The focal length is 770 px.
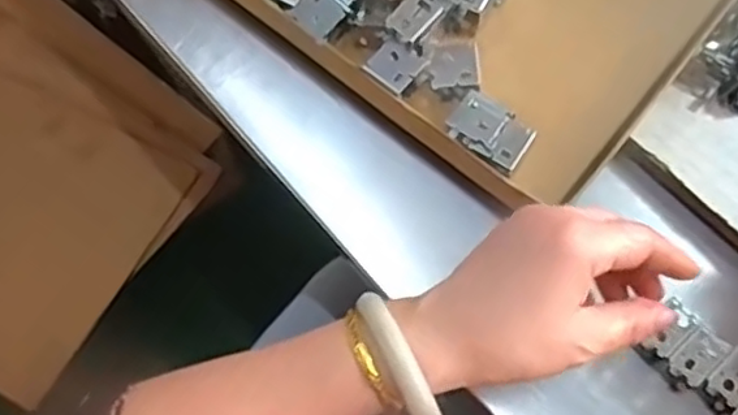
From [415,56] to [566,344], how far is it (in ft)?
0.72

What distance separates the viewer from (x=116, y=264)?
952 mm

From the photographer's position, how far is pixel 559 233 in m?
0.34

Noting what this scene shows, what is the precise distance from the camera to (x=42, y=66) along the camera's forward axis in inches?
38.57

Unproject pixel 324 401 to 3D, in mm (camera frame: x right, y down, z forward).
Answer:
(-19, 85, 344)

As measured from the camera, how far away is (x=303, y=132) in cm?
53.6

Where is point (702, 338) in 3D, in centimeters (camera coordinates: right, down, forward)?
(19.4, 7.7, 44.5)

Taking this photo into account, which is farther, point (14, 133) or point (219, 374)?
point (14, 133)

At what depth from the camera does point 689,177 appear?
49.8 centimetres

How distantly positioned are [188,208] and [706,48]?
0.60m

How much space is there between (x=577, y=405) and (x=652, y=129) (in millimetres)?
188

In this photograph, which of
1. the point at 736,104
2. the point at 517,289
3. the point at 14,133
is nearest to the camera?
the point at 517,289

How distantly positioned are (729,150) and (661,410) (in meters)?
0.18

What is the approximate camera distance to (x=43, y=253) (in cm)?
94.8

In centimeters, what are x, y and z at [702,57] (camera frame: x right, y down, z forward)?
(22.6, -10.1, 51.1)

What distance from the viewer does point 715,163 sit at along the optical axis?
50.1cm

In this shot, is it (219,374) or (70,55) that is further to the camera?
(70,55)

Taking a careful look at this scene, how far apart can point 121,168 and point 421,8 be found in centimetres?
60.8

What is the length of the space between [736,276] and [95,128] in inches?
30.38

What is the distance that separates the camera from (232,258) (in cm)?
97.1

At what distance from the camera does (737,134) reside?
50.5 centimetres

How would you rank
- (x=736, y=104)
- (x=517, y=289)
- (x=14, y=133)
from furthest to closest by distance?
(x=14, y=133) → (x=736, y=104) → (x=517, y=289)
